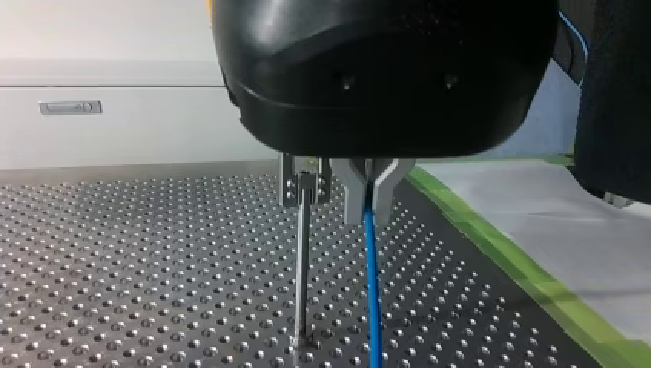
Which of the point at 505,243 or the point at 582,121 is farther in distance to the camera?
the point at 582,121

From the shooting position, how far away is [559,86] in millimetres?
1003

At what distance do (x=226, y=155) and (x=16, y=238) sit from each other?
0.70 metres

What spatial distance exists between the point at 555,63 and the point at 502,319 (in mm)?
886

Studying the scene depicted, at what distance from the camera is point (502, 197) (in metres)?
0.61

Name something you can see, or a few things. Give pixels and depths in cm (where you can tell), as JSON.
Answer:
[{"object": "thin post", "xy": [303, 259], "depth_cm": 29.6}, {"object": "blue cable", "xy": [372, 282]}]

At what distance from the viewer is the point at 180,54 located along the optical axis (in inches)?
50.04

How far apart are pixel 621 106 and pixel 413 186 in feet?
1.12

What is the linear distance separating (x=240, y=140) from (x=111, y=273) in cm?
75.7

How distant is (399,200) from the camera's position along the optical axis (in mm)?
567

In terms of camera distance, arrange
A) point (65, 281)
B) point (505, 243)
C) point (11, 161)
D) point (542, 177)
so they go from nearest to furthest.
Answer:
point (65, 281) < point (505, 243) < point (542, 177) < point (11, 161)

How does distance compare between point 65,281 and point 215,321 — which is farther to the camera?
point 65,281

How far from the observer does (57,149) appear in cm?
101.2

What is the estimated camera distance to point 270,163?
2.205ft

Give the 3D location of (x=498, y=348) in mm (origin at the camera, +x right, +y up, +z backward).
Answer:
(116, -104, -325)

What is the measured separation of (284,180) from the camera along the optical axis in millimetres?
269

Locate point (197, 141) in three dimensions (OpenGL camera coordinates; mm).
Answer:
(-311, 132, -1088)

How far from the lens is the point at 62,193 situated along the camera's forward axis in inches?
20.79
